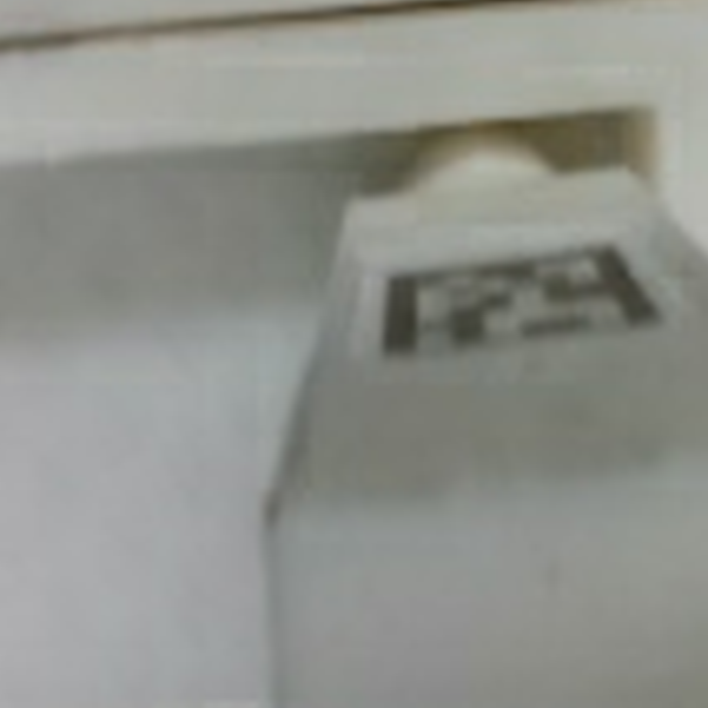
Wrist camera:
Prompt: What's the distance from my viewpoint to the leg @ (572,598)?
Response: 60 mm

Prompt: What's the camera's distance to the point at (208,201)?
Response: 143 mm

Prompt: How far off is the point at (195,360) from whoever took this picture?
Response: 146 mm

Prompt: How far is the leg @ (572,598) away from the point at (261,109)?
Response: 63 mm

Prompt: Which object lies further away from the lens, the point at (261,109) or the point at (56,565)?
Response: the point at (56,565)

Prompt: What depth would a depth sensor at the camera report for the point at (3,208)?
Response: 146 mm

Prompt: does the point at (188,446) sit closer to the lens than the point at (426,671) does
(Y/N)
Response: N

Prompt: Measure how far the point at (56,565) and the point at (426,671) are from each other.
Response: 102 mm

